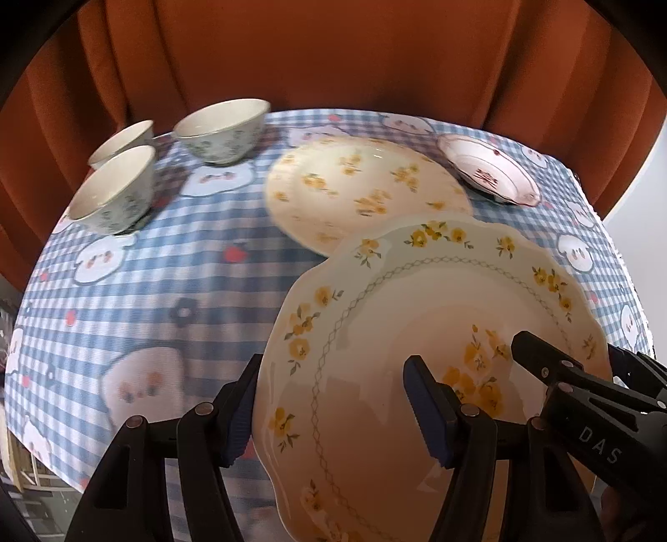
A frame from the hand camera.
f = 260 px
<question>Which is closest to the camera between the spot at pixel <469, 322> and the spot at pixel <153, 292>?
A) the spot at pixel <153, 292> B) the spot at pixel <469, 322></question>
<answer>B</answer>
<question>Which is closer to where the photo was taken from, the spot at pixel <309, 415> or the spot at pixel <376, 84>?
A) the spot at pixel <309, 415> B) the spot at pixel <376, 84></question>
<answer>A</answer>
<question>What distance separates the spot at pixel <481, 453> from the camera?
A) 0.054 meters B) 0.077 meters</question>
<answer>A</answer>
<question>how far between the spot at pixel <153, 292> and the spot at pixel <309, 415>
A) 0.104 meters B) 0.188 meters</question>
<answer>B</answer>
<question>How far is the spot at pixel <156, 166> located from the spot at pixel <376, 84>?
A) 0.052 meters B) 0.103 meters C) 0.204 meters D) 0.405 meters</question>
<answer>D</answer>
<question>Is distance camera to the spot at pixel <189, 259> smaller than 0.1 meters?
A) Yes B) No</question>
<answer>B</answer>
